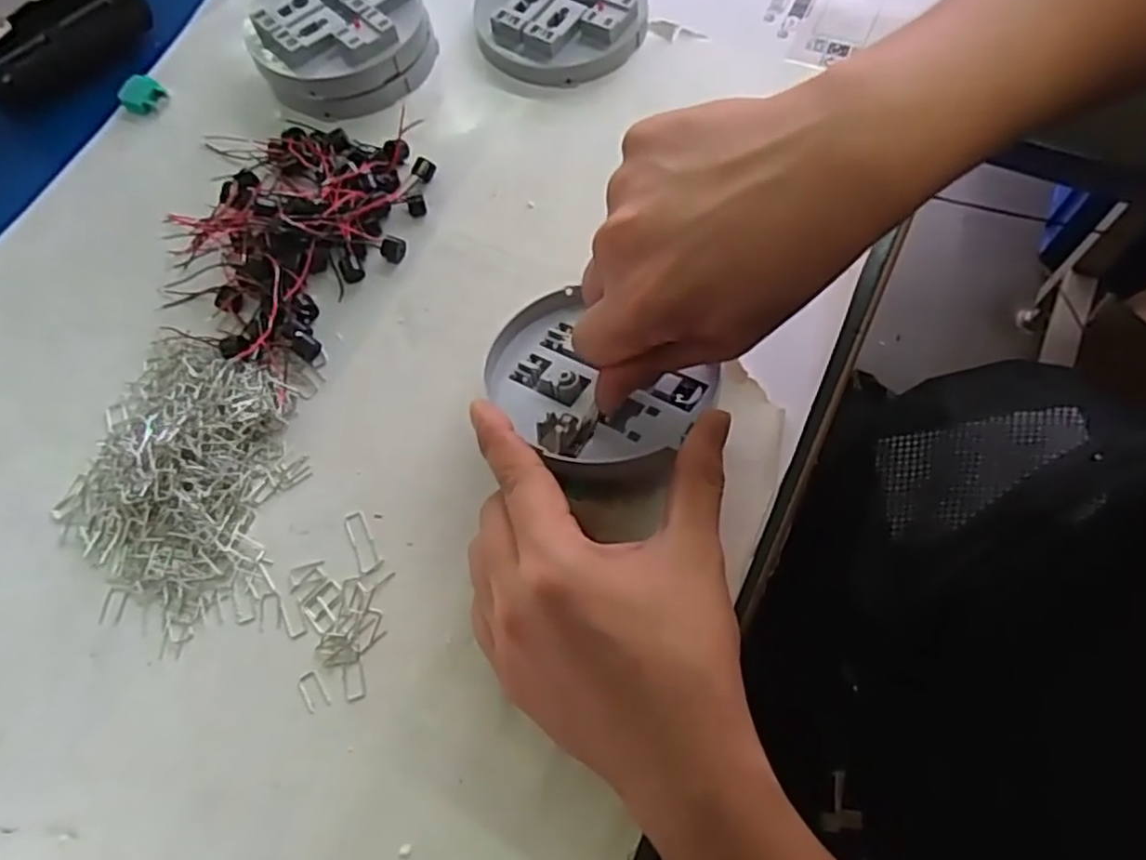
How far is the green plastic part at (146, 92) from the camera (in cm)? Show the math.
Opposite edges: (124, 81), (159, 108)
Real size ≈ 2.7 cm
Size in the image = sqrt((159 - 124)^2 + (108 - 81)^2) = 44 px
Focal length ≈ 710 px
Depth = focal length * real size / size in the image = 710 * 2.7 / 44 = 43.6 cm
